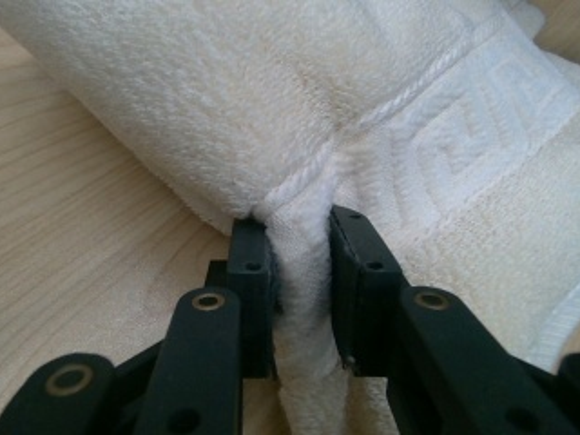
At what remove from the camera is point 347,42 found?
0.332 feet

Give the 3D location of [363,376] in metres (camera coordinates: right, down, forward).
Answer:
(0.015, 0.033, 0.083)

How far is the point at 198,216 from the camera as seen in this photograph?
0.13 m

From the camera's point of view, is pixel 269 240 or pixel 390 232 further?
pixel 390 232

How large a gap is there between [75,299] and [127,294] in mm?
14

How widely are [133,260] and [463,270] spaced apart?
0.10m

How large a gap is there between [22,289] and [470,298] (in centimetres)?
12.4

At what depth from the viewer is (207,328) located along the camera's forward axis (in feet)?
0.20

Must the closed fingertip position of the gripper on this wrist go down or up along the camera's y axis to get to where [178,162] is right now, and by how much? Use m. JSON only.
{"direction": "up", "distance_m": 0.019}

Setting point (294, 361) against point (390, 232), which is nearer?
point (294, 361)

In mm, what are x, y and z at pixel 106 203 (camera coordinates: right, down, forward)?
(-58, -4, 120)

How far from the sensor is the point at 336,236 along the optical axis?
9.1cm

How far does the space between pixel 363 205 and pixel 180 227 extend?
5.7 centimetres

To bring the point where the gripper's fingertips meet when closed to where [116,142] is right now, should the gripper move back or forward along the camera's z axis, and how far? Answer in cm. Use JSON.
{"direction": "forward", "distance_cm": 1.8}

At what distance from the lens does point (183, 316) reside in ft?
0.21

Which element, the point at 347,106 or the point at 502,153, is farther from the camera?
the point at 502,153

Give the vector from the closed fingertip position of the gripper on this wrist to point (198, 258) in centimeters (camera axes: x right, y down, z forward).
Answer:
(-2.9, 0.6, 0.8)

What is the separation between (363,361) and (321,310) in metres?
0.01

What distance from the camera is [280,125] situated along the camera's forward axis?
0.299ft

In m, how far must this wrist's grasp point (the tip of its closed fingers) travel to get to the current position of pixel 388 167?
0.04

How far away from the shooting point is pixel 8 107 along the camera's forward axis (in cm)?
12.4

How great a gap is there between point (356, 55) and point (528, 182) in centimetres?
8.4

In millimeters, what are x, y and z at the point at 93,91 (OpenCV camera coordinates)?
(-43, -28, 82)

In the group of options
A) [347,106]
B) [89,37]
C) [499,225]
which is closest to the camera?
[89,37]

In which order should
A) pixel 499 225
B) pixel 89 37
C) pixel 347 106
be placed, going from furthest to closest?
pixel 499 225, pixel 347 106, pixel 89 37

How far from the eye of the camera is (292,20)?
9.4 centimetres

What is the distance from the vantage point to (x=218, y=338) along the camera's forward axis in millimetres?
60
